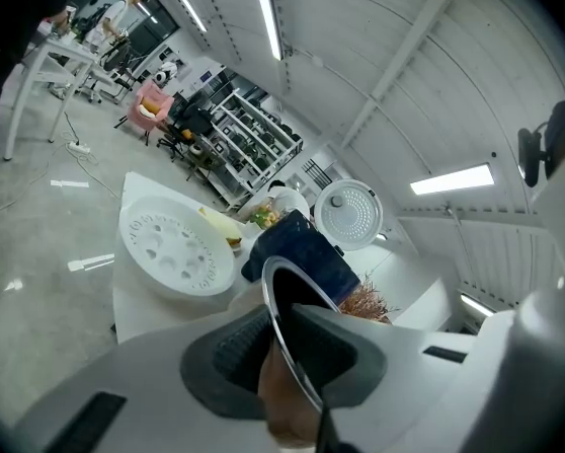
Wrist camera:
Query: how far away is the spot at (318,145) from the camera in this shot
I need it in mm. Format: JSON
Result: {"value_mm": 3081}
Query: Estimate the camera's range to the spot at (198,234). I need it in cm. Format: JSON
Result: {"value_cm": 30.1}
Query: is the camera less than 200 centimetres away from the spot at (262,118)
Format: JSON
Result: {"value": false}
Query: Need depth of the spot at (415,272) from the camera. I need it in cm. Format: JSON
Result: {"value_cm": 287.4}
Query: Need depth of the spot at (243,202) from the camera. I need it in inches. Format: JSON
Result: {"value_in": 129.6}
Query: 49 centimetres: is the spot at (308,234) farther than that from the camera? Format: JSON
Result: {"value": false}
